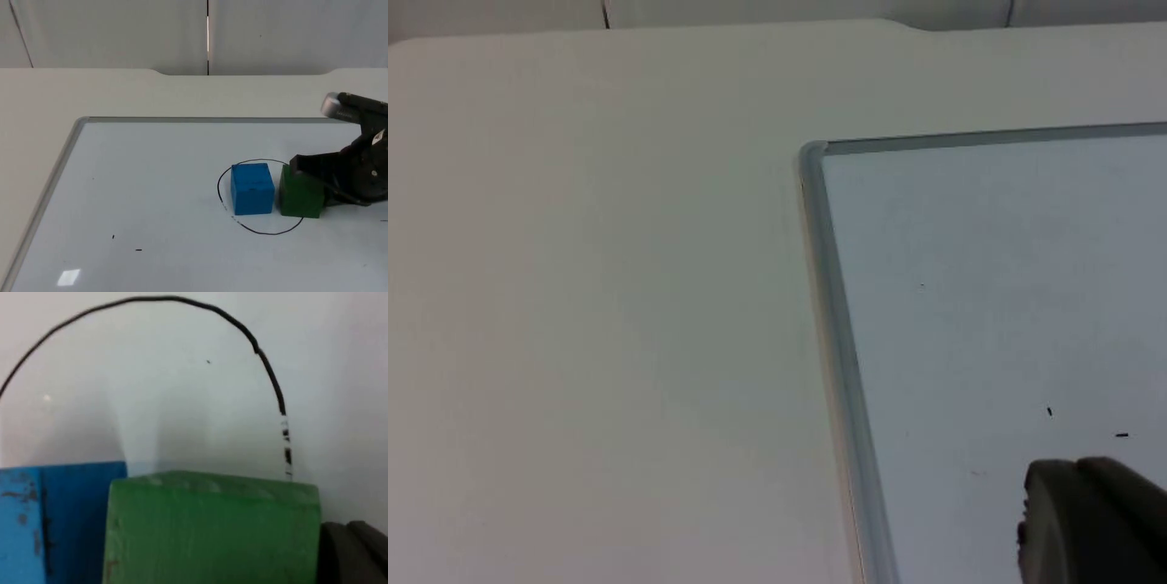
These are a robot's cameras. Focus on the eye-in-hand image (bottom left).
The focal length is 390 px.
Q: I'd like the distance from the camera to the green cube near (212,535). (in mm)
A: approximately 90 mm
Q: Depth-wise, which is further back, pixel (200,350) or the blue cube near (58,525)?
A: pixel (200,350)
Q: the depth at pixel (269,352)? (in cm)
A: approximately 13.2 cm
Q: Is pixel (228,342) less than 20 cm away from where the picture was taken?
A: yes
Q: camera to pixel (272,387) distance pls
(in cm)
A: approximately 13.1 cm
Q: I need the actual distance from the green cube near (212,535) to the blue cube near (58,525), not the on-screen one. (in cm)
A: approximately 4.2 cm
